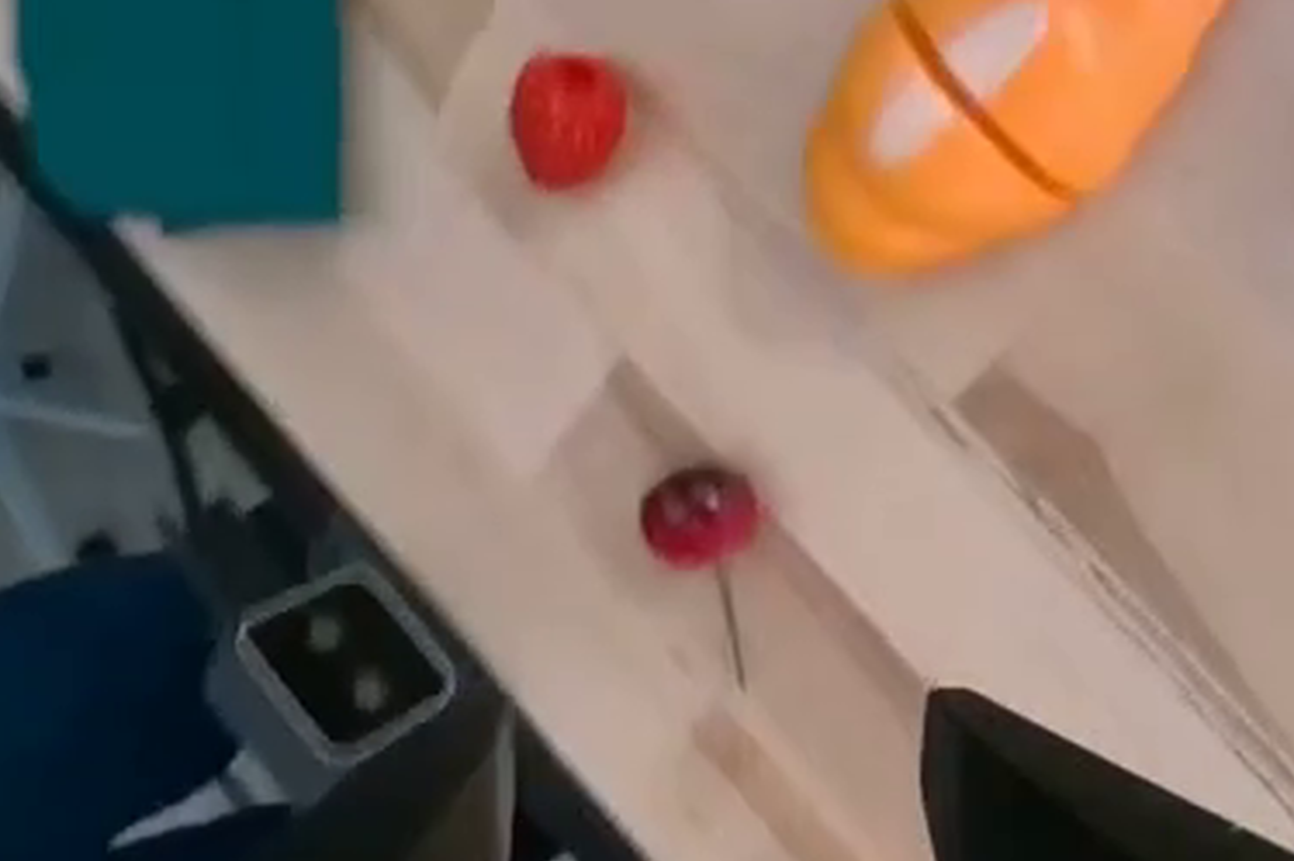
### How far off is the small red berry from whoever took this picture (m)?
The camera is 0.211 metres from the small red berry.

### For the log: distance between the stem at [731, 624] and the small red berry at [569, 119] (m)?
Straight line: 0.109 metres.

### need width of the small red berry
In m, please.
0.022 metres or so.

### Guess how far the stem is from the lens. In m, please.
Maybe 0.246 metres.

